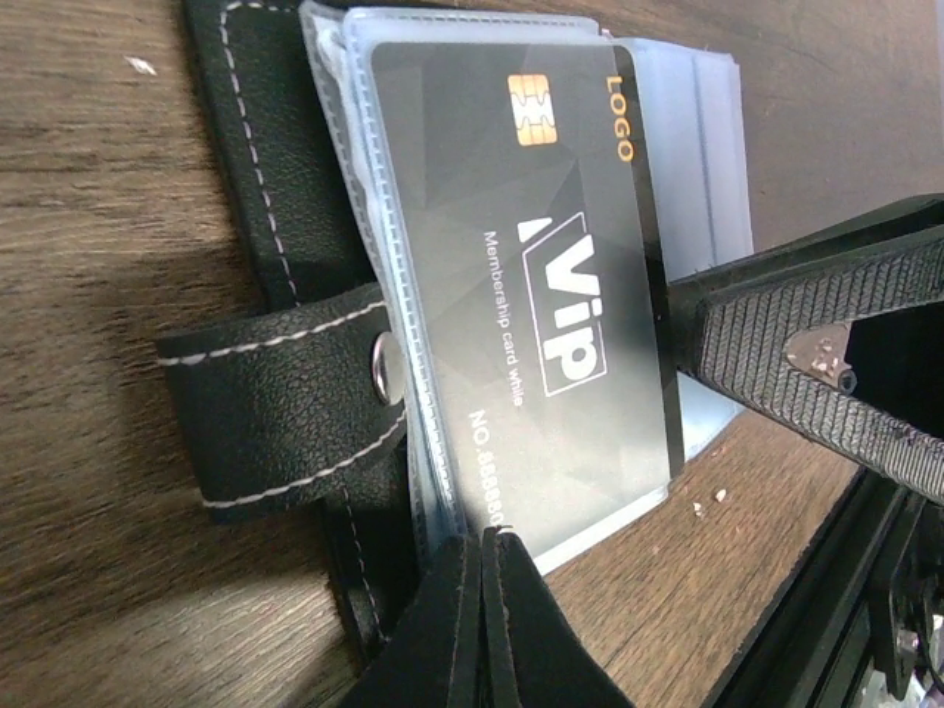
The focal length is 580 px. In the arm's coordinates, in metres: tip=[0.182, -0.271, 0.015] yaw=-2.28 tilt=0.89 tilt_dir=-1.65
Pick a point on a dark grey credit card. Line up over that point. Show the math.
Dark grey credit card: at (516, 140)
Going straight down, the gripper lands at: (445, 558)
Offset right in the image ≈ -0.002 m
Offset up in the image ≈ 0.068 m
Image right, in the arm's axes = (cos(yaw), sin(yaw)) = (cos(-2.28), sin(-2.28)) = (-0.651, -0.759)
Image up, in the arm's axes = (-sin(yaw), cos(yaw)) = (0.759, -0.651)
Move = offset right * image right + offset up * image up = -0.002 * (-0.651, -0.759) + 0.068 * (0.759, -0.651) = (0.053, -0.043) m
New position = tip + move = (0.182, -0.271) + (0.053, -0.043) = (0.235, -0.314) m
Length of the move = sqrt(0.053^2 + (-0.043)^2) = 0.068 m
Lined up before moving (within 0.02 m)? 0.068 >= 0.02, so no
